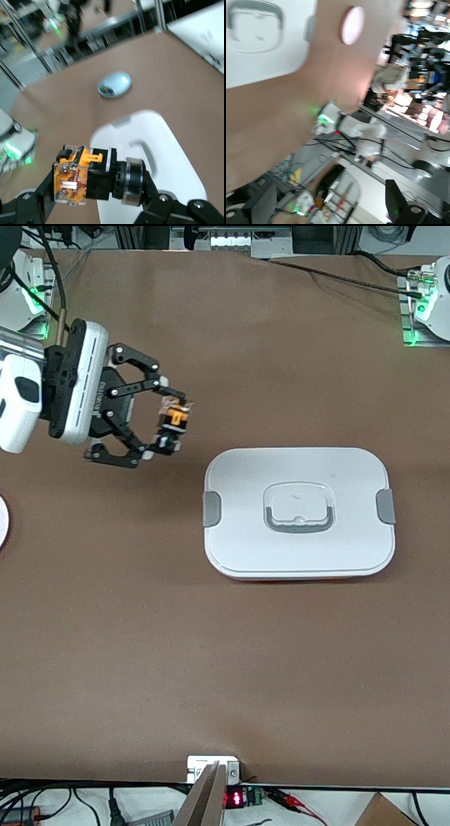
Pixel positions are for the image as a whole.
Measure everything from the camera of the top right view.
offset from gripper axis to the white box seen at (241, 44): 18.5cm to the left, 17.7cm up
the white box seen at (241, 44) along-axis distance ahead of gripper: 20.5cm
